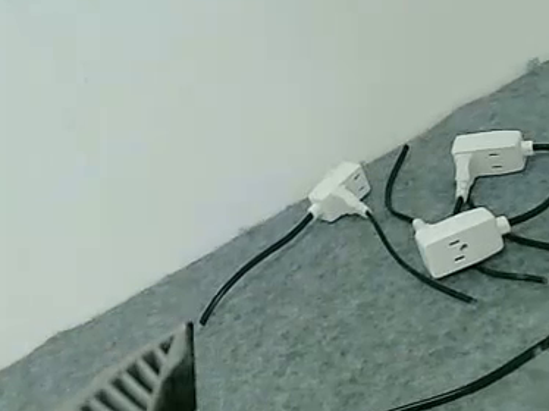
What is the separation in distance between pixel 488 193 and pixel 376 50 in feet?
0.529

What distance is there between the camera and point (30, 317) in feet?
1.794

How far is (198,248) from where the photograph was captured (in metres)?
0.580

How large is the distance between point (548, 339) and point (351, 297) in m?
0.134

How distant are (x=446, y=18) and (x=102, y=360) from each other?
1.338ft

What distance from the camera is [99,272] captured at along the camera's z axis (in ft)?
1.820

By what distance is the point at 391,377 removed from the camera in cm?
38.6

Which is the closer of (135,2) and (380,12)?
(135,2)

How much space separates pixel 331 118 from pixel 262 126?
0.063 meters

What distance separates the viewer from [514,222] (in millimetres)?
451

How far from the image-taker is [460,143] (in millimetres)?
518

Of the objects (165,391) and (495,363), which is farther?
(495,363)

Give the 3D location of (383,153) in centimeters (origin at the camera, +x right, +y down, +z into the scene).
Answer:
(10.0, -4.8, 61.0)

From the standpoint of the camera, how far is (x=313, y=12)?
54.2 centimetres

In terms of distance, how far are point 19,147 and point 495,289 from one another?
0.353 m

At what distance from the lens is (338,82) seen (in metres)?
0.572

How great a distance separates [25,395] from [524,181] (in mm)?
412

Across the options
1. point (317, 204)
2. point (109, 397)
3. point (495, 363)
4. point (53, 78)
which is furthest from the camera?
point (317, 204)

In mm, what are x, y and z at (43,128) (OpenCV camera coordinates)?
(-175, -58, 500)

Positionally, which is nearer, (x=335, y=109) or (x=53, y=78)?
(x=53, y=78)

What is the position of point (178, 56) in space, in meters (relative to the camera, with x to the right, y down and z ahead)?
(-0.075, -0.116, 0.517)

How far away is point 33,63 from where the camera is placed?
48.2 cm

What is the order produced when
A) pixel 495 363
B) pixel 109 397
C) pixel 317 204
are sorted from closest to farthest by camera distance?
pixel 109 397 → pixel 495 363 → pixel 317 204
